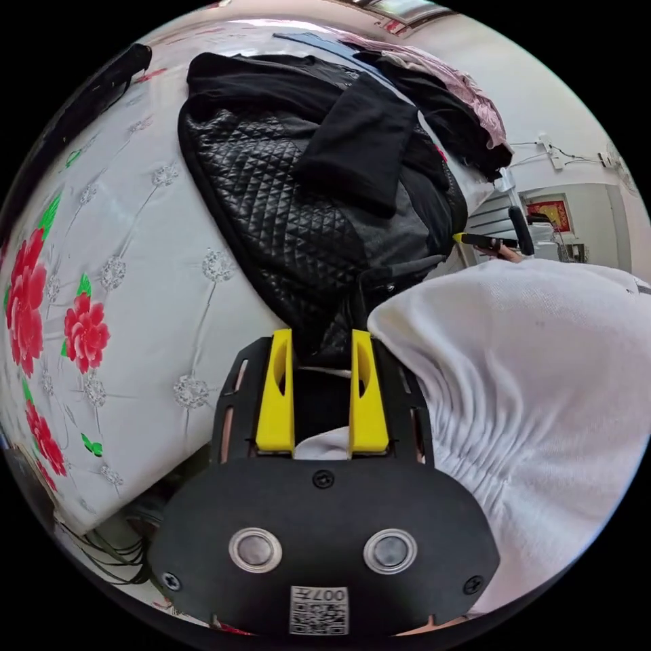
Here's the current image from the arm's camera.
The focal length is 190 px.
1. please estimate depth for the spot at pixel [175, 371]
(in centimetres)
Depth: 15.3 centimetres.
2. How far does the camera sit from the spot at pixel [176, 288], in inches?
6.0 inches.
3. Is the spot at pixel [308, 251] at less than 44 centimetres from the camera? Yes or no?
Yes.
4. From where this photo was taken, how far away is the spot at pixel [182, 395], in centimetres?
Its depth is about 15.6 centimetres.
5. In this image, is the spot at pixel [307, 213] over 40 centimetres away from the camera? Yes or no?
No.
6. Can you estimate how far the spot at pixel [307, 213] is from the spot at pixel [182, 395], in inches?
It's about 9.5 inches.
